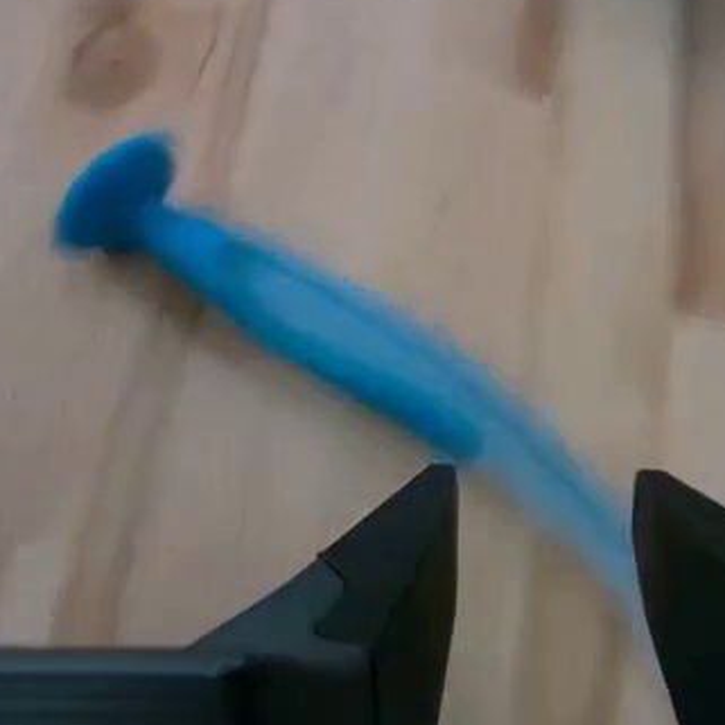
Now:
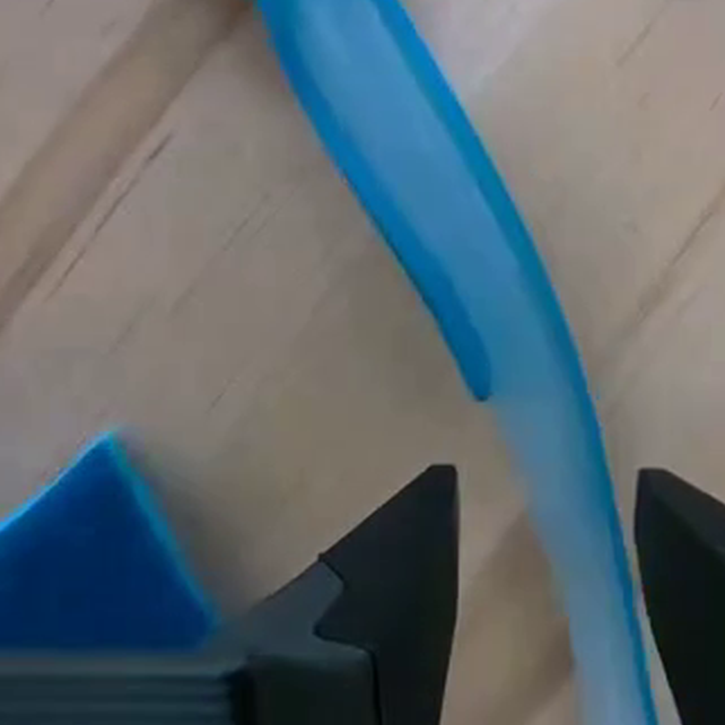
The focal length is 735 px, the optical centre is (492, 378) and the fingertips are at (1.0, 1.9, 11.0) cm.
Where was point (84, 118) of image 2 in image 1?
[123, 429]
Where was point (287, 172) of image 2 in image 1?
[265, 400]
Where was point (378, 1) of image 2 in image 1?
[284, 271]
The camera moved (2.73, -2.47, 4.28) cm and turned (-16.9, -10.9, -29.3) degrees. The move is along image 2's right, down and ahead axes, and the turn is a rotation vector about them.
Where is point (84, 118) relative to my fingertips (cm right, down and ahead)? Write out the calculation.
Match in image 1: (123, 429)
Lens distortion: small
Corrected for the turn = (123, 429) rotated by (16.9, 10.9, 29.3) degrees = (340, 70)
Parallax in x = 340 − 84 = 256 px
Pixels from centre = 340 − 492 = -152 px
Depth = (focal length × move right − pixels from centre × move ahead) ÷ parallax = (735 × 2.73 − (-152) × 4.28) ÷ 256 = (2006.55 − (-650.56)) ÷ 256 = 2657.11 ÷ 256 = 10.4 cm
Right of the camera = (x − centre x) × depth ÷ focal length = (84 − 492) × 10.4 ÷ 735 = -5.8 cm
Down from the camera = (y − centre y) × depth ÷ focal length = (118 − 378) × 10.4 ÷ 735 = -3.7 cm
From the fingertips = (right, down, depth) − fingertips = (-5.8, -3.7, 10.4) − (1.0, 1.9, 11.0) = (-6.8, -5.6, -0.6) cm
Between the fingers? no
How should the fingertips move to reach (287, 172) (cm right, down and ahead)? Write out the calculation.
Match in image 1: (265, 400)
Lens distortion: small
Corrected for the turn = (265, 400) rotated by (16.9, 10.9, 29.3) degrees = (472, 108)
Parallax in x = 472 − 287 = 185 px
Pixels from centre = 472 − 492 = -20 px
Depth = (focal length × move right − pixels from centre × move ahead) ÷ parallax = (735 × 2.73 − (-20) × 4.28) ÷ 185 = (2006.55 − (-85.6)) ÷ 185 = 2092.15 ÷ 185 = 11.3 cm
Right of the camera = (x − centre x) × depth ÷ focal length = (287 − 492) × 11.3 ÷ 735 = -3.2 cm
Down from the camera = (y − centre y) × depth ÷ focal length = (172 − 378) × 11.3 ÷ 735 = -3.2 cm
From the fingertips = (right, down, depth) − fingertips = (-3.2, -3.2, 11.3) − (1.0, 1.9, 11.0) = (-4.2, -5.1, 0.3) cm
Between the fingers? no
